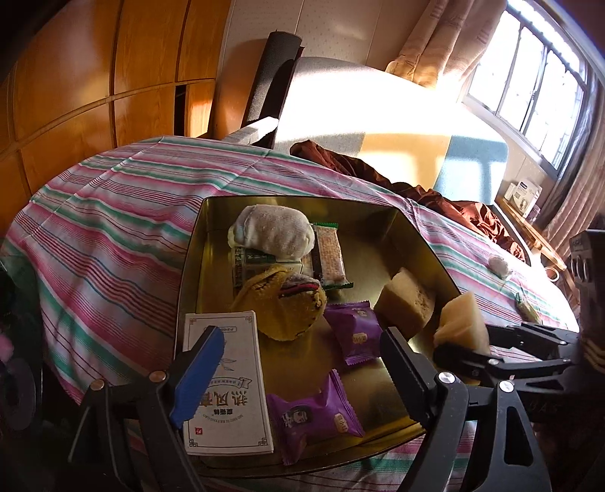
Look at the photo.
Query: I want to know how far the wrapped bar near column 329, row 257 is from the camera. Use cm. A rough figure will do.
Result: 27
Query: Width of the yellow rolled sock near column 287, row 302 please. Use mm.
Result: 66
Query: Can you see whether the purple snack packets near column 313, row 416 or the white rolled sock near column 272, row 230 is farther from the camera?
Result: white rolled sock
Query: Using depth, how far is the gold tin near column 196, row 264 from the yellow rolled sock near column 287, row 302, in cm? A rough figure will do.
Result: 11
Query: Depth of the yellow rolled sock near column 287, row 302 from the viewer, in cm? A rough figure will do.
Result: 18
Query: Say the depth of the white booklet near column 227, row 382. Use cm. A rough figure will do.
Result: 12
